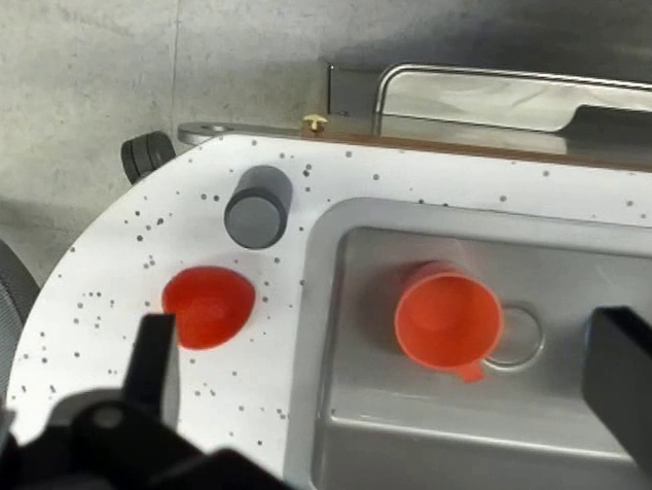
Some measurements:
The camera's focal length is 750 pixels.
open gripper how much for the grey cylinder at (260, 199)? Answer: The grey cylinder at (260, 199) is approximately 1.0 in in width.
Teleop here, how wide is the orange cup at (447, 310) so I can set the jaws? Answer: Edge to edge, the orange cup at (447, 310) spans 2.3 in.
Which is at less depth: the orange cup at (447, 310) or the grey cylinder at (260, 199)? Answer: In the comparison between the orange cup at (447, 310) and the grey cylinder at (260, 199), the closer to the camera is the grey cylinder.
